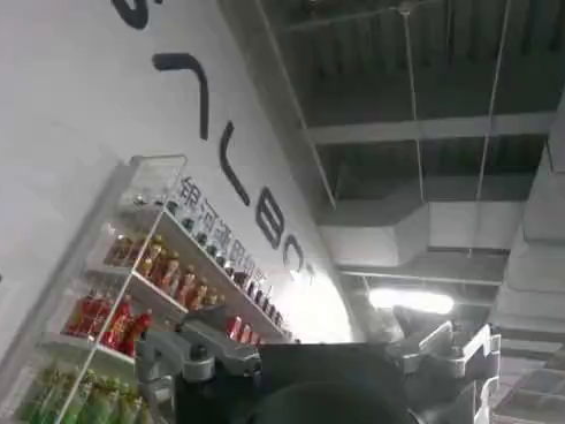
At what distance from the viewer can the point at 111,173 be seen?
2076 mm

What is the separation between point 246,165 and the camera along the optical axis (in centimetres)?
339.6

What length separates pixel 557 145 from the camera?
3238mm

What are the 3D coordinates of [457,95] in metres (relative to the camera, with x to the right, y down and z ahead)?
(1.786, -1.189, 3.835)

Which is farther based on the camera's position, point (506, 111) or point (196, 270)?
point (506, 111)

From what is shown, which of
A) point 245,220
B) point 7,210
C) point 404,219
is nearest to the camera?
point 7,210

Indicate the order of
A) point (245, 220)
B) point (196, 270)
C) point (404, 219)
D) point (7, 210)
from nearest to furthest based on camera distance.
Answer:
point (7, 210), point (196, 270), point (245, 220), point (404, 219)

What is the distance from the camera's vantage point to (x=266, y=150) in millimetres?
3740

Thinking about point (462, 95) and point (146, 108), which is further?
point (462, 95)

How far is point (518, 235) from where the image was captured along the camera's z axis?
4396 millimetres

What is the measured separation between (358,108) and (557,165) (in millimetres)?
1967

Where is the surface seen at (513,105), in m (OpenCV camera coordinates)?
(2.203, -1.012, 3.549)

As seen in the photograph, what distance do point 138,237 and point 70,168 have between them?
0.459m

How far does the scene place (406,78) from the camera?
13.733 feet

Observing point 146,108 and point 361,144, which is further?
point 361,144

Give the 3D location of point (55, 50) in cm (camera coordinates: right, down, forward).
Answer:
(-103.2, -73.6, 176.9)

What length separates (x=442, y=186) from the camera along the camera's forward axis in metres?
4.856

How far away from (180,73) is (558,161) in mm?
3195

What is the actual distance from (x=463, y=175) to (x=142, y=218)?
167.32 inches

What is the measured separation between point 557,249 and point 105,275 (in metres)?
4.657

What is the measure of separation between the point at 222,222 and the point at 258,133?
990 millimetres

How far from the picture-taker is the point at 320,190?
5.208 m

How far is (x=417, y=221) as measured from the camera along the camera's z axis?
5010 mm
